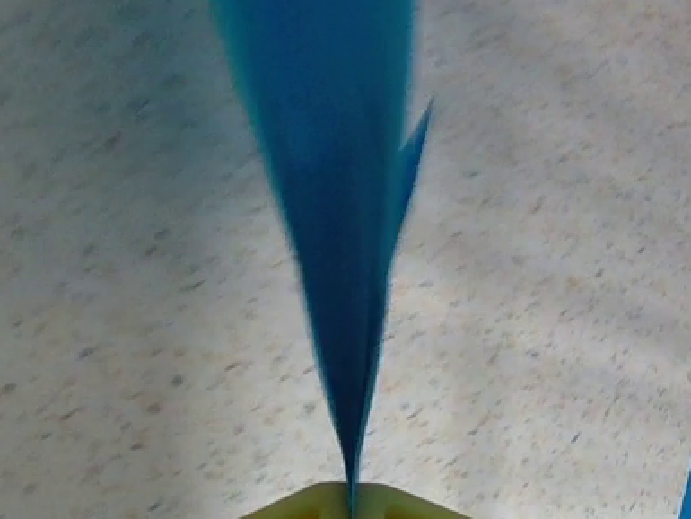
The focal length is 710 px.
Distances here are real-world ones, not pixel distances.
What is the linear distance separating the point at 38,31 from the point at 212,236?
72mm

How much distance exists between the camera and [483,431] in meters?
0.30

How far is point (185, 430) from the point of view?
21.3 cm

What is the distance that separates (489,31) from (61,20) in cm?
15.7

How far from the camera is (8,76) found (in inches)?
6.70

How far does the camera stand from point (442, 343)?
10.82 inches

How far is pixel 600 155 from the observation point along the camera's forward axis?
12.58 inches

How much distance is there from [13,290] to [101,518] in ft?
0.23

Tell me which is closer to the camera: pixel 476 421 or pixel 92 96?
pixel 92 96

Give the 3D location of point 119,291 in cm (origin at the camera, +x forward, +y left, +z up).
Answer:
(19.5, 6.3, -0.9)

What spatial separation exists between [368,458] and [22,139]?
161mm

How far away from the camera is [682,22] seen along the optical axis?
1.136ft

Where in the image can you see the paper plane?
[314,92]

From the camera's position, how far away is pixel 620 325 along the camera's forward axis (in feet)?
1.15

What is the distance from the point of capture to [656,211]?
355 millimetres

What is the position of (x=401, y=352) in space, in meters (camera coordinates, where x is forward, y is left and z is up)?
(0.262, -0.021, -0.035)

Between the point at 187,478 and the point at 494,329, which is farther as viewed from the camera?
the point at 494,329

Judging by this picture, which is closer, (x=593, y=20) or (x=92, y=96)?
(x=92, y=96)
